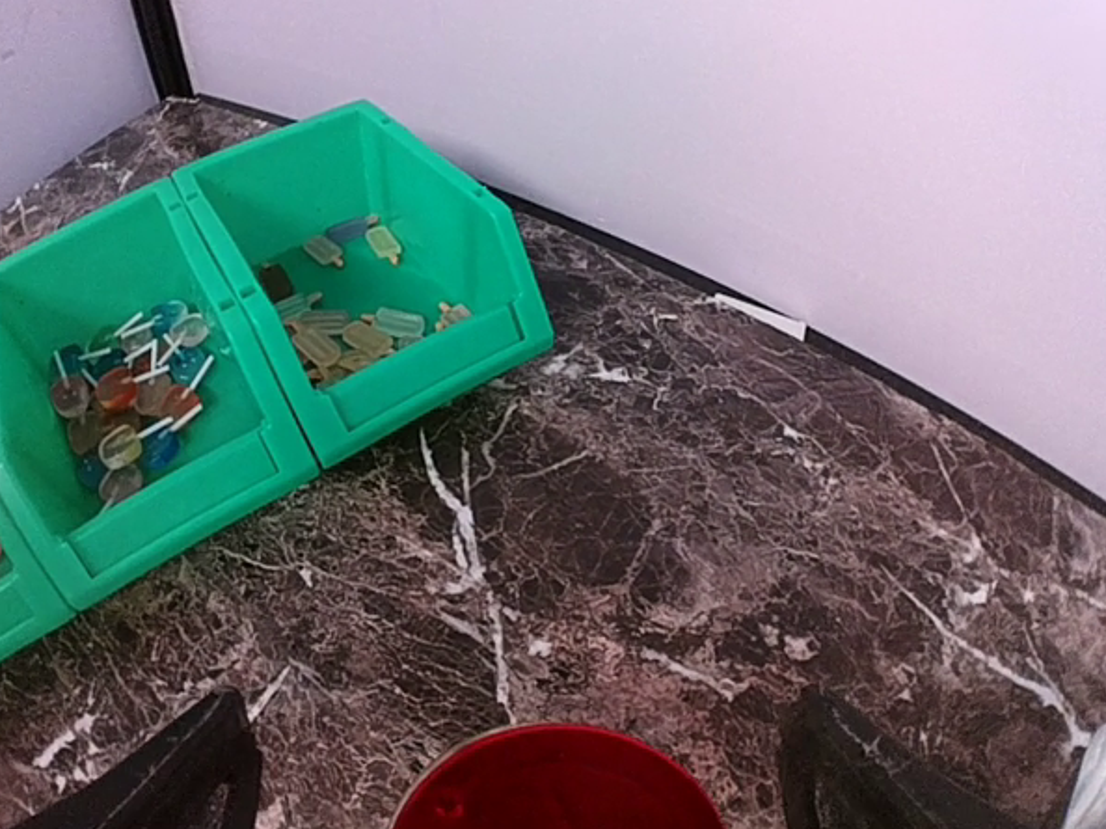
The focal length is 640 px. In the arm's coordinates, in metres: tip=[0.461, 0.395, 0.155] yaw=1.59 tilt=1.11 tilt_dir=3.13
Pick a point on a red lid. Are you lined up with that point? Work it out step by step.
Red lid: pixel (527, 788)
Going straight down, the gripper lands at: (515, 741)
Error right in the image: about 0.002 m
Error up in the image: about -0.009 m
Image right, in the arm's axes = (cos(yaw), sin(yaw)) = (cos(1.59), sin(1.59)) = (-0.019, 1.000)
Image up, in the arm's axes = (-sin(yaw), cos(yaw)) = (-1.000, -0.019)
Move = error right * image right + error up * image up = 0.002 * (-0.019, 1.000) + (-0.009) * (-1.000, -0.019) = (0.009, 0.002) m
New position = tip + move = (0.461, 0.395) + (0.009, 0.002) = (0.470, 0.397) m
Length of the move = sqrt(0.009^2 + 0.002^2) = 0.009 m
Lined up (within 0.02 m)? 0.009 < 0.02, so yes
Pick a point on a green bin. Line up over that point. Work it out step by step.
Green bin: pixel (341, 164)
Going straight down, the gripper lands at: (515, 741)
Error right in the image: about -0.099 m
Error up in the image: about 0.309 m
Image right, in the arm's axes = (cos(yaw), sin(yaw)) = (cos(1.59), sin(1.59)) = (-0.019, 1.000)
Image up, in the arm's axes = (-sin(yaw), cos(yaw)) = (-1.000, -0.019)
Move = error right * image right + error up * image up = -0.099 * (-0.019, 1.000) + 0.309 * (-1.000, -0.019) = (-0.307, -0.105) m
New position = tip + move = (0.461, 0.395) + (-0.307, -0.105) = (0.154, 0.290) m
Length of the move = sqrt((-0.307)^2 + (-0.105)^2) = 0.324 m
Lined up already (within 0.02 m)? 0.324 >= 0.02, so no
